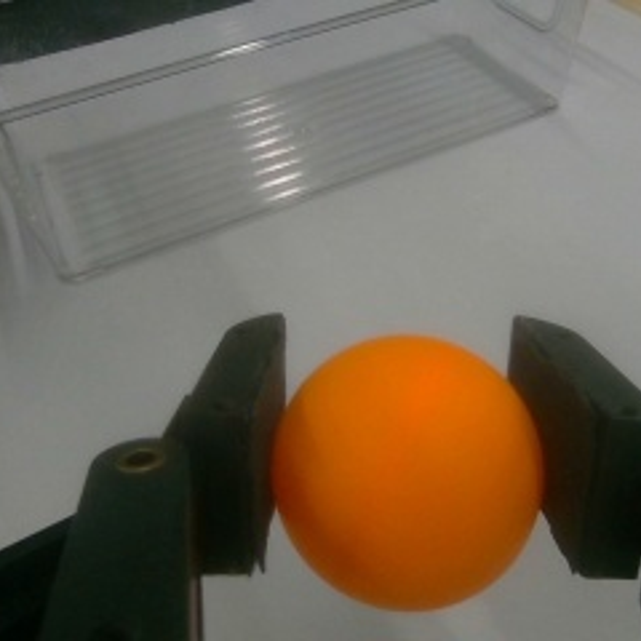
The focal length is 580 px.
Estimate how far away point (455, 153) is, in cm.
27.3
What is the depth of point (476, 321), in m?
0.212
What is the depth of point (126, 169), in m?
0.274
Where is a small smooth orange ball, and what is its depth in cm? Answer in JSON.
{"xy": [409, 476], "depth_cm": 6.2}
